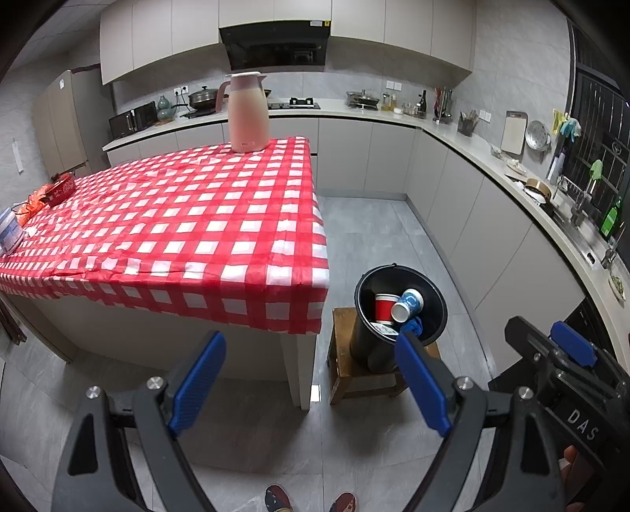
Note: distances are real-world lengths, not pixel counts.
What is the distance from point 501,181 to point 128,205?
1541mm

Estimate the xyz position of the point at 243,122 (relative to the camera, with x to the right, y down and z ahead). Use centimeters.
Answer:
(-18.9, -43.3, 60.2)

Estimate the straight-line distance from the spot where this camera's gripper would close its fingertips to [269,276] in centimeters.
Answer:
19.4

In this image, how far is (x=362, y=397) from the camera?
0.97 metres

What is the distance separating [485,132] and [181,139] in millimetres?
2645

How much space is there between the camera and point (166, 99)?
168.8cm

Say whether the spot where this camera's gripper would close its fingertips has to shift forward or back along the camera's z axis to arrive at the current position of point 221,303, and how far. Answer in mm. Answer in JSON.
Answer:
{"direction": "forward", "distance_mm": 193}

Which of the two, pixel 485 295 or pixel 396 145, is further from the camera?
pixel 396 145

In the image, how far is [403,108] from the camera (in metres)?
1.83

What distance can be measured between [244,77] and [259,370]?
1061 millimetres

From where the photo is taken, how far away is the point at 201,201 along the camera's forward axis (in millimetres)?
469

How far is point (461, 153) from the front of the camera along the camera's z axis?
3.847 feet

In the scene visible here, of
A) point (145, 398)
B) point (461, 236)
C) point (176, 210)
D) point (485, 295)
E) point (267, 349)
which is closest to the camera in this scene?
point (145, 398)

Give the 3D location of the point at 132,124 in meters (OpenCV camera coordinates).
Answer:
(-1.698, -1.402, 1.559)

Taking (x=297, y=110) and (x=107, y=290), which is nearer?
(x=107, y=290)

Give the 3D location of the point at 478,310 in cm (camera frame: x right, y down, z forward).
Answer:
(103.6, 25.6, 116.6)

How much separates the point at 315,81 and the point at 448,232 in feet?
5.98

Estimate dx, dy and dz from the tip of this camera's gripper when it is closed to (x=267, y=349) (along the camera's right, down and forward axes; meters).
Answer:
(-0.136, 0.248, 0.665)

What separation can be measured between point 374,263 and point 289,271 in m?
1.36

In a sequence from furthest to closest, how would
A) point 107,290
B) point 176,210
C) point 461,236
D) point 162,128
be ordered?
1. point 162,128
2. point 461,236
3. point 176,210
4. point 107,290

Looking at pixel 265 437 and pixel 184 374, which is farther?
pixel 265 437

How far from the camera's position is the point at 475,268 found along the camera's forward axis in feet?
3.92

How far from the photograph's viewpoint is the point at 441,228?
157.0cm

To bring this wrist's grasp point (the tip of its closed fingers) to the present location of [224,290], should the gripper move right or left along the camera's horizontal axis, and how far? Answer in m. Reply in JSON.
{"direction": "left", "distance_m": 0.112}

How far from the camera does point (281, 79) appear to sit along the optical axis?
177.4 centimetres

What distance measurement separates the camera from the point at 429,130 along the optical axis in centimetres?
151.2

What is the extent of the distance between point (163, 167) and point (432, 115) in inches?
101.40
